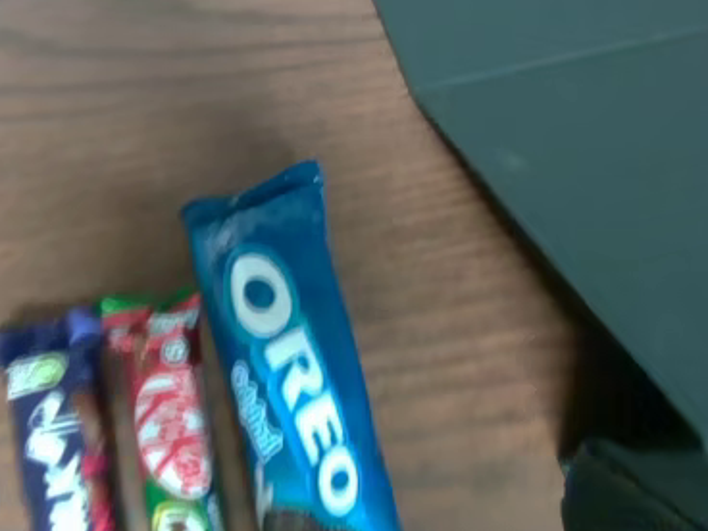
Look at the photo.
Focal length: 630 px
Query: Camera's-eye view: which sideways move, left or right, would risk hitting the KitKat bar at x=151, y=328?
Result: Left.
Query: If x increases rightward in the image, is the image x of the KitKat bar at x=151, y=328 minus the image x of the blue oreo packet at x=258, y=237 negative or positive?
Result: Negative.
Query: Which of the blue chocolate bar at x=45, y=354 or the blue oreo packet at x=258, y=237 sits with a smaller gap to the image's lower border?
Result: The blue chocolate bar.
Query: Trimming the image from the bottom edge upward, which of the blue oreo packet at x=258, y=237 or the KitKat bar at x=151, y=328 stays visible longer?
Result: The blue oreo packet.
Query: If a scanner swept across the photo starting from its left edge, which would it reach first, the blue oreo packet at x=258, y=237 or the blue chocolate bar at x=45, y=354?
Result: The blue chocolate bar.
